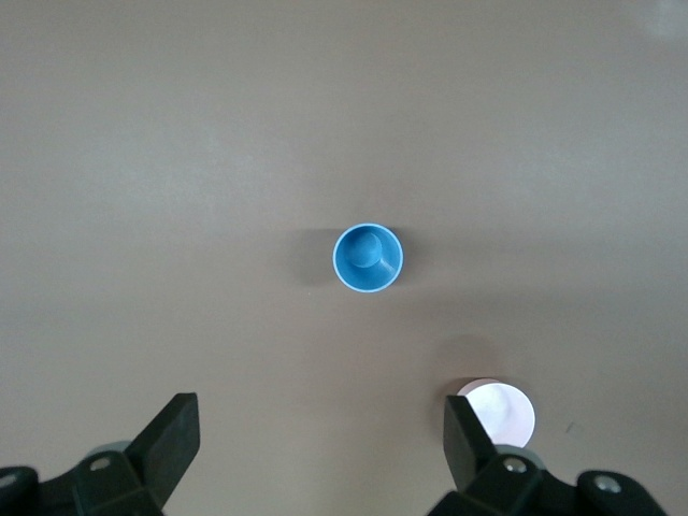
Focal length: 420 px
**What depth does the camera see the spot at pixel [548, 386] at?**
The spot at pixel [548, 386] is at a depth of 63 centimeters.

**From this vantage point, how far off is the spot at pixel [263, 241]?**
From the viewpoint of this photo, the spot at pixel [263, 241] is 60 centimeters away.

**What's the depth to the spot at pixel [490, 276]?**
The photo places the spot at pixel [490, 276] at a depth of 61 centimeters.

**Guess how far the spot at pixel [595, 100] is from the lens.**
The distance from the camera to the spot at pixel [595, 100] is 58 centimeters.

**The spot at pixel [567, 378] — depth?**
The photo places the spot at pixel [567, 378] at a depth of 63 centimeters.

